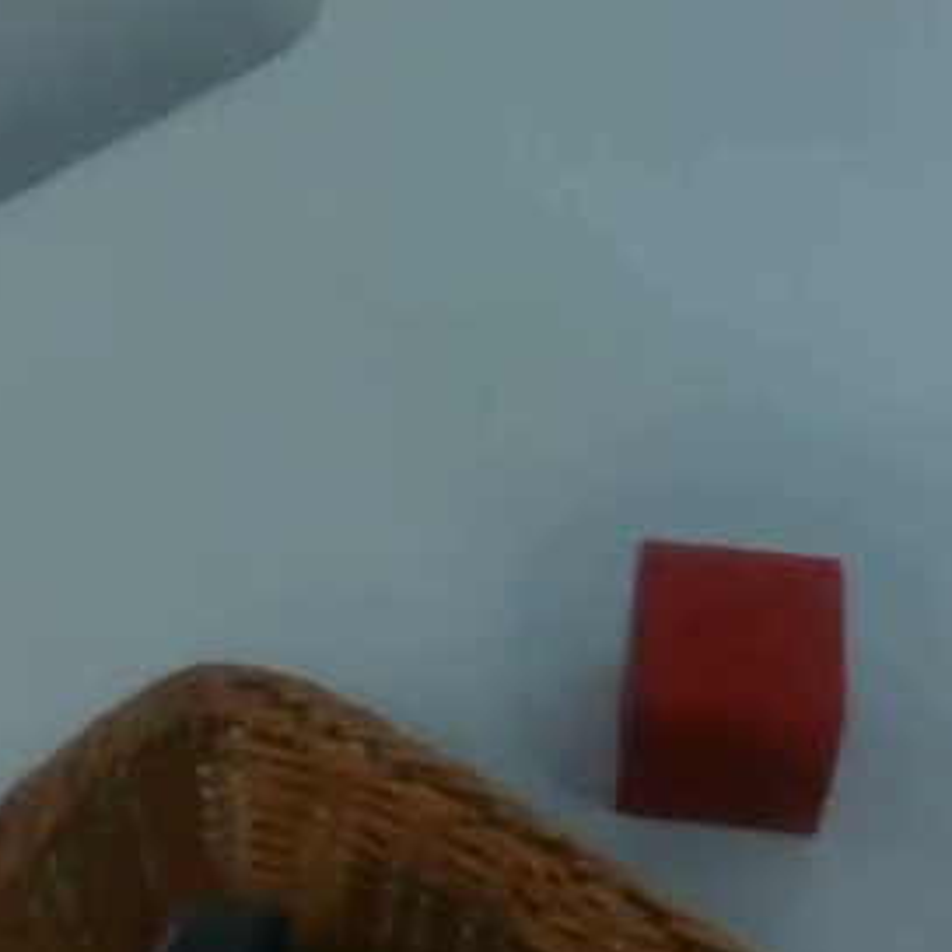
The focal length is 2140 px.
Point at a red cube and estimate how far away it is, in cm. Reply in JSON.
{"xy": [729, 680], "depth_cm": 49.5}
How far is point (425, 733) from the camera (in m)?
0.547
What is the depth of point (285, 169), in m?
0.708
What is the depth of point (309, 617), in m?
0.575
